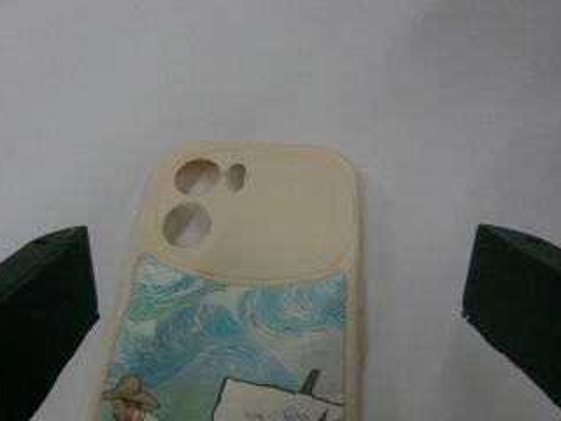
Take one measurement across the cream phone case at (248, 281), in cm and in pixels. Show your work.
True size ~ 8.0 cm
Edges: (128, 281), (360, 281)
Size in pixels = 360 - 128 = 232 px
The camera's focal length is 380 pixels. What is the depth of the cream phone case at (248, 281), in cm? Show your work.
Depth = focal length * true size / size in pixels = 380 * 8.0 / 232 = 13.1 cm
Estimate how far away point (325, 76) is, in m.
0.188
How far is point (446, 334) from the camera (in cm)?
12.7
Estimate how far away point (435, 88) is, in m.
0.178
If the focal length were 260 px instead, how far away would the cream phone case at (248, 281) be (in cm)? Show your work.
Depth = focal length * true size / size in pixels = 260 * 8.0 / 232 = 9.0 cm
